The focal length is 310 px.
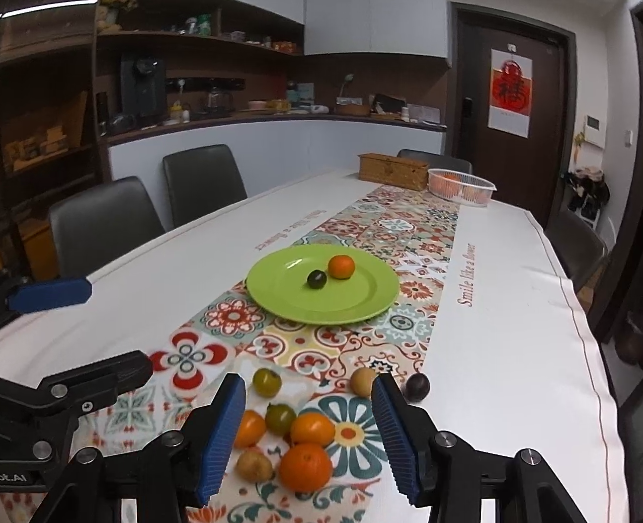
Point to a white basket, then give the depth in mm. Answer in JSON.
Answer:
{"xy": [461, 185], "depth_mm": 938}

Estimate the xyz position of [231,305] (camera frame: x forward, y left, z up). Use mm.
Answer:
(412, 126, -61)

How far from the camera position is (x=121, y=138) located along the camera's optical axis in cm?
89.1

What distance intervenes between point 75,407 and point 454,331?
405mm

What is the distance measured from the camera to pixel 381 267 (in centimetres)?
48.2

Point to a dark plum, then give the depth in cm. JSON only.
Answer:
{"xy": [417, 387], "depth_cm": 26.9}

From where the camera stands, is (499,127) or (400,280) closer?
(400,280)

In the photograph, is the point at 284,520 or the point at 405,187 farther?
the point at 405,187

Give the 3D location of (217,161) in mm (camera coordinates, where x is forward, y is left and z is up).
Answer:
(1266, 456, 457)

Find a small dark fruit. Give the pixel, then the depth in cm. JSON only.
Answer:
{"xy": [317, 280], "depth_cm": 43.9}

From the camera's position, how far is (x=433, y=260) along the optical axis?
557mm

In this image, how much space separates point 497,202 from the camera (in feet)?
3.50

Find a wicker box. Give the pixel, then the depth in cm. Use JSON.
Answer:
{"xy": [394, 170], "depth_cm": 109.0}

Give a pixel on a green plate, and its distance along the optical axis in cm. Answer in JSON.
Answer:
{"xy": [284, 299], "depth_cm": 41.8}

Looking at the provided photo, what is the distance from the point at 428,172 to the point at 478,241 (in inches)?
19.72

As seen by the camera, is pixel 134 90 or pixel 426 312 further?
pixel 134 90

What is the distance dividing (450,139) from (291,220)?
1828 mm

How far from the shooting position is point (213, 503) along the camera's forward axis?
17.1 cm

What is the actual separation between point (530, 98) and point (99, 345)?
8.995 ft

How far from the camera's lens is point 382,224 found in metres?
0.72

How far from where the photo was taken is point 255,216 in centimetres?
75.2

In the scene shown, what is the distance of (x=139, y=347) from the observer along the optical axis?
324 mm
